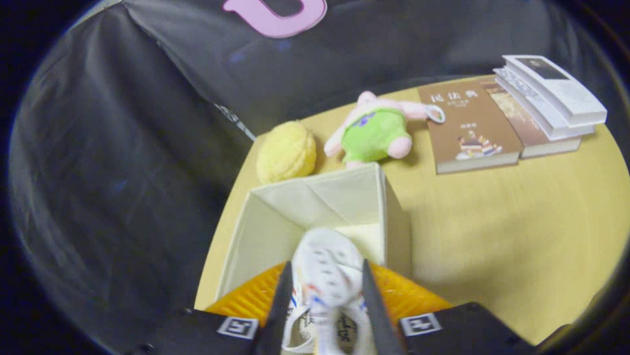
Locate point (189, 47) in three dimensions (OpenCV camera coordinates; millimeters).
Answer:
(-501, -579, 583)

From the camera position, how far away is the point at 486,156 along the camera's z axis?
0.278 meters

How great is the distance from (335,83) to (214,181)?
2.032 ft

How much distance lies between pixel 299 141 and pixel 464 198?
371mm

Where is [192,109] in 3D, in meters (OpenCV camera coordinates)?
(-0.504, -0.319, 0.741)

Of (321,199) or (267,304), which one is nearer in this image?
(267,304)

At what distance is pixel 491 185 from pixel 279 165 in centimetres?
43.7

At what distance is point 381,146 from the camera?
14.64 inches

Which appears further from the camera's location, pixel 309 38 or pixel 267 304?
pixel 309 38

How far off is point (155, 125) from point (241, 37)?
0.467 meters

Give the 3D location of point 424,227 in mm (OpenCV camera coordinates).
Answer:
(177, 94, 311)

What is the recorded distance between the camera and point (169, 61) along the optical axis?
0.622 m

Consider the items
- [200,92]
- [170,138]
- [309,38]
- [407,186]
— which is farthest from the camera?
[200,92]

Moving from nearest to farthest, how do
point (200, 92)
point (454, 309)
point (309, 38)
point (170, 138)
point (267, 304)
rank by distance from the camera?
point (454, 309), point (267, 304), point (309, 38), point (170, 138), point (200, 92)

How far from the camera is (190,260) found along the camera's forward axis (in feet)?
1.964

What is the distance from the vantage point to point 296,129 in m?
0.521

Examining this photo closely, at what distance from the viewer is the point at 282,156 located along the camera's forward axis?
1.613 ft

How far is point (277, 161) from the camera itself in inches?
19.49

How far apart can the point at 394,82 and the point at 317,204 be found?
1.913 feet

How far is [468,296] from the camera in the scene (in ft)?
0.680

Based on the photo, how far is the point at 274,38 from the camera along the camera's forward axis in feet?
1.853

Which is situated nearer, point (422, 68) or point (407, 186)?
point (407, 186)

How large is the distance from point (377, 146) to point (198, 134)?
28.04 inches
